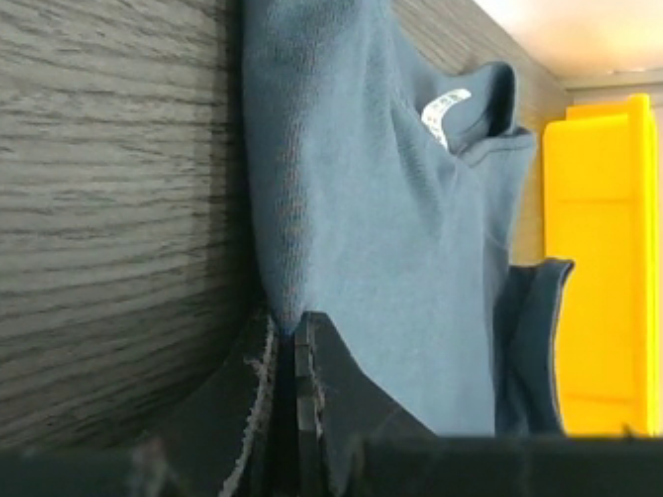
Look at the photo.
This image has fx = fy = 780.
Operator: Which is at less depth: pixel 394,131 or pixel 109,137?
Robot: Pixel 109,137, I think.
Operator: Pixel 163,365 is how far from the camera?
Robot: About 0.124 meters from the camera.
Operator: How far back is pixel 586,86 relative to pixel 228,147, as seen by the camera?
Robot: The gap is 0.534 meters.
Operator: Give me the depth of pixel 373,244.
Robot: Roughly 0.191 meters.
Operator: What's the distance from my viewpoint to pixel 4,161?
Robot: Depth: 0.093 meters.
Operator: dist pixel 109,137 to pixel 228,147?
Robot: Somewhere around 0.034 meters.
